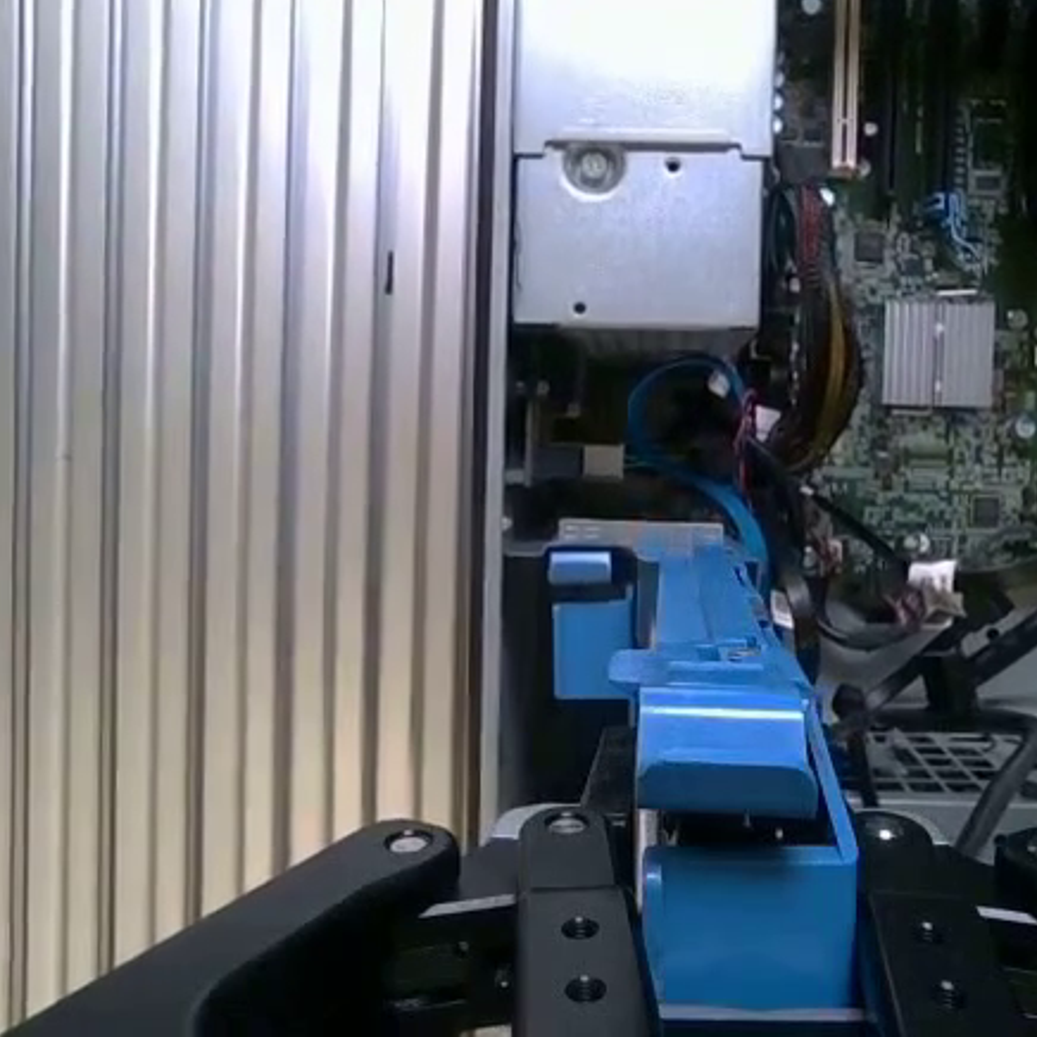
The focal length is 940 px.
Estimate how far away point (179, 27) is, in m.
0.402
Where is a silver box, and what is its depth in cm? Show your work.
Pixel: (640, 108)
Opposite edges: (515, 119), (770, 125)
Size in the image = √((770 − 515)² + (125 − 119)²) = 255 px
True size ≈ 6.4 cm
Distance from the camera = focal length × true size / size in the image = 940 × 6.4 / 255 = 23.6 cm
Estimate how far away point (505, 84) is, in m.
0.231
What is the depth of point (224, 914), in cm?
9.3
